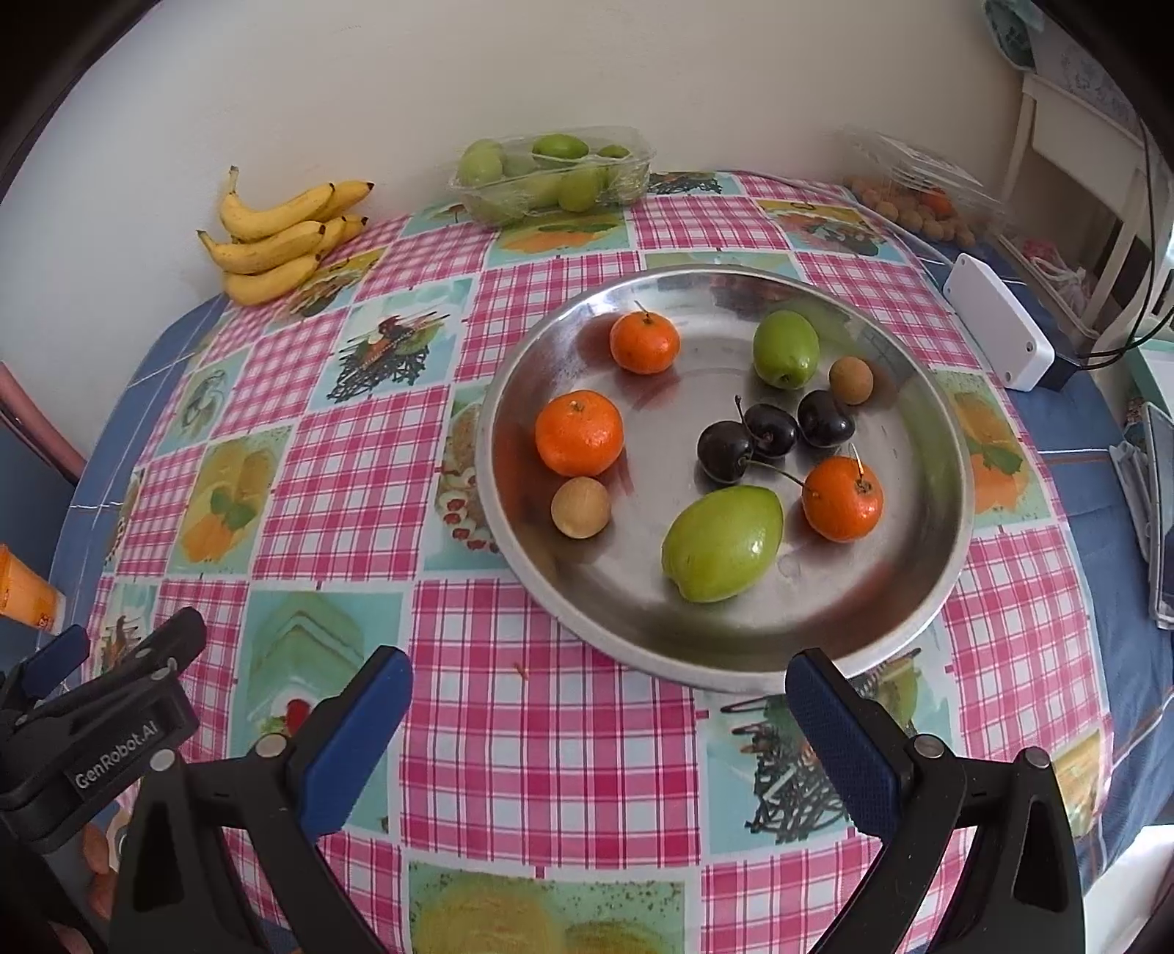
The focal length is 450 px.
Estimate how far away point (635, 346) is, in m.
0.223
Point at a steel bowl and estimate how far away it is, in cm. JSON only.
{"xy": [858, 601], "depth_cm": 16.9}
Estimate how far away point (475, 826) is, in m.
0.146
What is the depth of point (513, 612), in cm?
19.0
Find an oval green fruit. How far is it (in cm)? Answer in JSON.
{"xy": [723, 541], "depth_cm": 15.7}
